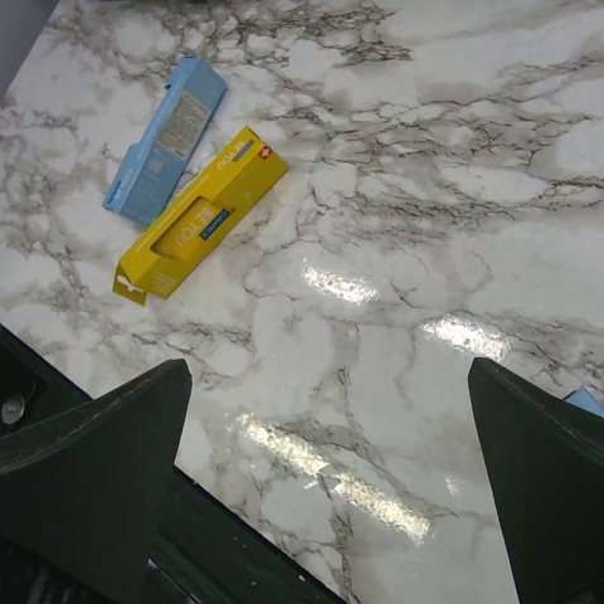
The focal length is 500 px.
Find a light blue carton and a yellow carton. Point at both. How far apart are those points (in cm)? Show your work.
Light blue carton: at (155, 162), depth ≈ 44.4 cm
Yellow carton: at (247, 169), depth ≈ 39.3 cm
Offset in the image plane ≈ 9.6 cm
Depth offset = 44.4 - 39.3 = 5.1 cm
Total distance = sqrt(offset in the image plane^2 + depth offset^2) = sqrt(9.6^2 + 5.1^2) = 10.9 cm
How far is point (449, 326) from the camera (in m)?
0.329
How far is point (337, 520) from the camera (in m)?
0.323
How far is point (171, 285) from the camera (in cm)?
42.5
